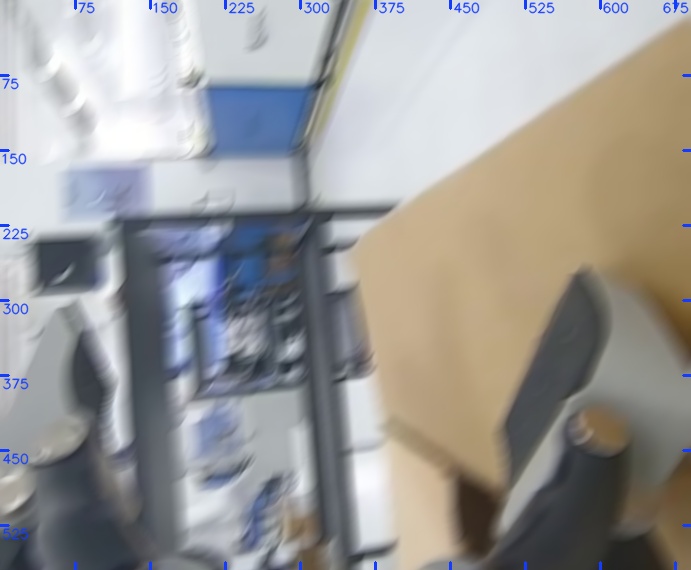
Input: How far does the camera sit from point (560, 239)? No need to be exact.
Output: It's 12 centimetres away.
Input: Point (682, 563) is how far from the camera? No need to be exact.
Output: The camera is 10 centimetres from point (682, 563).
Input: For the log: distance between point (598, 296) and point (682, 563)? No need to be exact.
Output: It comes to 6 centimetres.
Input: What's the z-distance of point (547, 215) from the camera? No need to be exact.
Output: Somewhere near 12 centimetres.
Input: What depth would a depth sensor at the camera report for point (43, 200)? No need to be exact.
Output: About 345 centimetres from the camera.
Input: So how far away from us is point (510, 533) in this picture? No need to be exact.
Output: It's roughly 7 centimetres from the lens.
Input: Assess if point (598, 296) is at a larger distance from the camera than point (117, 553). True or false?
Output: True
